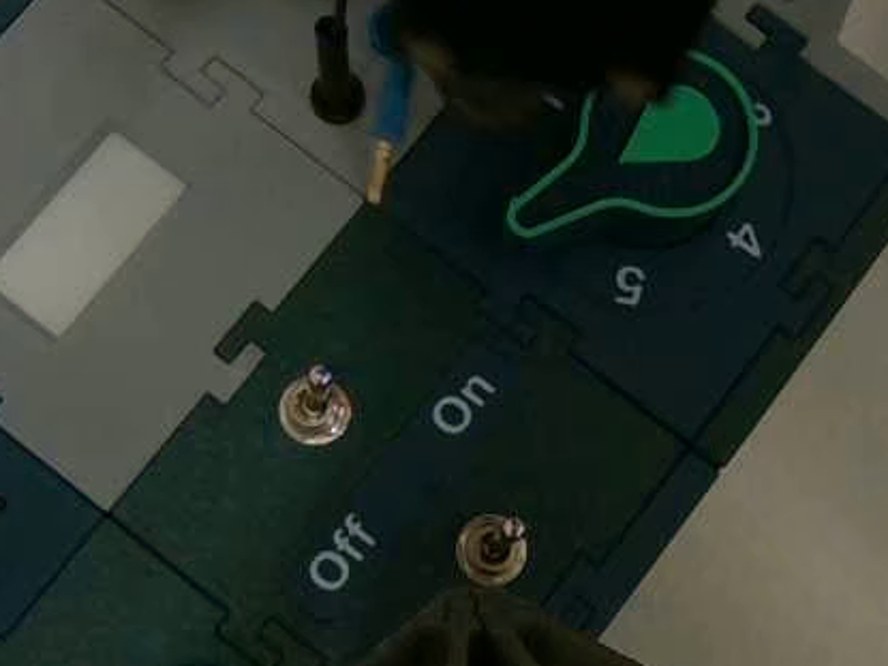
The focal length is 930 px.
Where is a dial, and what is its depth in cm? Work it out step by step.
Location: (668, 135)
Edges: (508, 220), (755, 117)
Size in the image = √((755 − 508)² + (220 − 117)²) = 268 px
Real size ≈ 6.1 cm
Distance = focal length × real size ÷ size in the image = 930 × 6.1 ÷ 268 = 21.2 cm
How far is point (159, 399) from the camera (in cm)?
22.6
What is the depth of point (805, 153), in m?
0.234
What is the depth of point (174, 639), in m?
0.219
